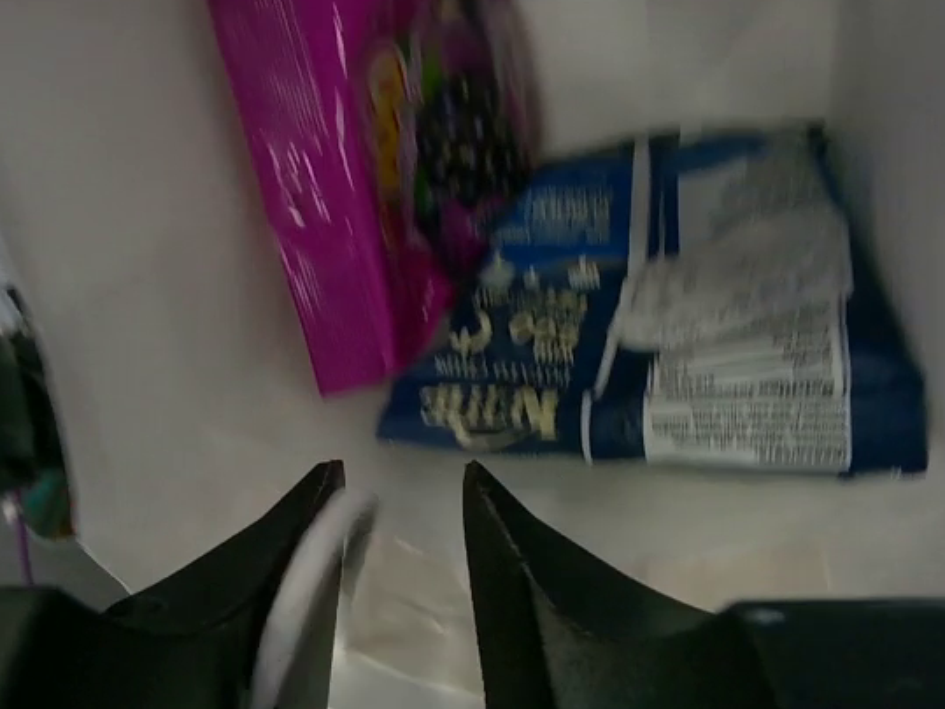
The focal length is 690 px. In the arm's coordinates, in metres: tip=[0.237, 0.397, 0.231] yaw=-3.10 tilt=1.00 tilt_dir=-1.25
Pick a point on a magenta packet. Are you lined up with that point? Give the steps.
Magenta packet: pixel (300, 20)
Going straight down, the gripper lands at: (572, 438)
Error right in the picture ~ -0.036 m
Error up in the picture ~ 0.117 m
Picture right, in the arm's axes = (cos(yaw), sin(yaw)) = (cos(-3.10), sin(-3.10)) = (-0.999, -0.042)
Picture up, in the arm's axes = (-sin(yaw), cos(yaw)) = (0.042, -0.999)
Move = error right * picture right + error up * picture up = -0.036 * (-0.999, -0.042) + 0.117 * (0.042, -0.999) = (0.041, -0.115) m
Target = tip + move = (0.237, 0.397) + (0.041, -0.115) = (0.278, 0.282) m
Length of the move = sqrt(0.041**2 + (-0.115)**2) = 0.122 m
Lined up (within 0.02 m)? 0.122 >= 0.02, so no
